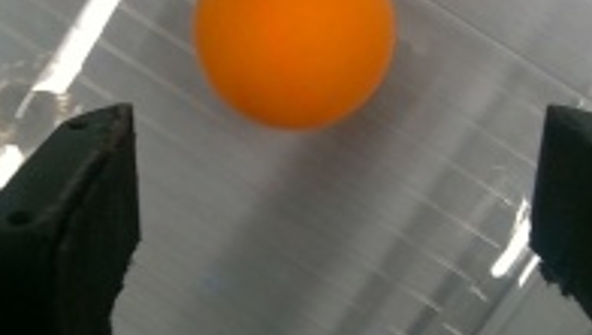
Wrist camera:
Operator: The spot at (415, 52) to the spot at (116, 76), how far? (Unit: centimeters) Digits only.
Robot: 7.6
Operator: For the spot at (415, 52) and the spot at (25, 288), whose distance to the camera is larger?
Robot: spot at (415, 52)
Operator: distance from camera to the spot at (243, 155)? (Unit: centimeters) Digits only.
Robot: 16.8
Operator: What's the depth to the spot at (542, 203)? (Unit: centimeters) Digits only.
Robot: 10.5
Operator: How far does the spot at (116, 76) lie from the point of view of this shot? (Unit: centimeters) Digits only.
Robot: 16.7
